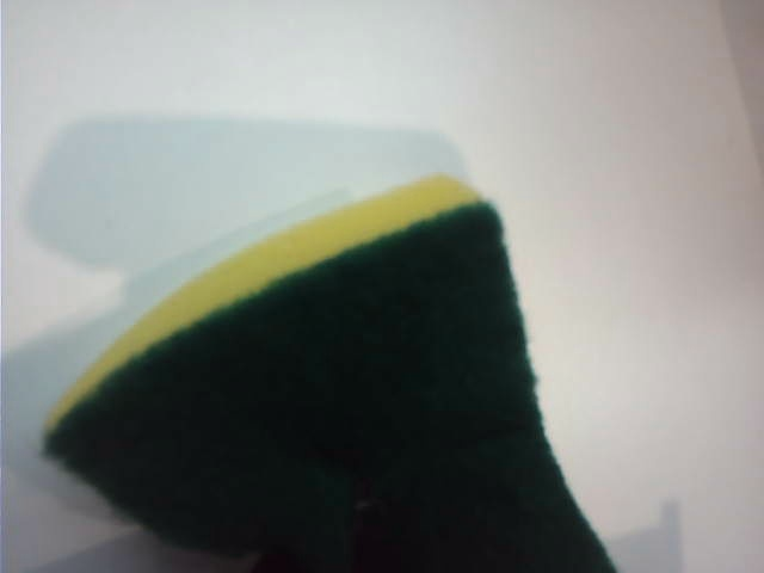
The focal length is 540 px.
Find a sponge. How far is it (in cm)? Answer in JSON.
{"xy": [340, 367], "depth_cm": 8.8}
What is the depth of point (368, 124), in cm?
10.7
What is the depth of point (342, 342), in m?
0.09
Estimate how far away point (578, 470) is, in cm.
12.1
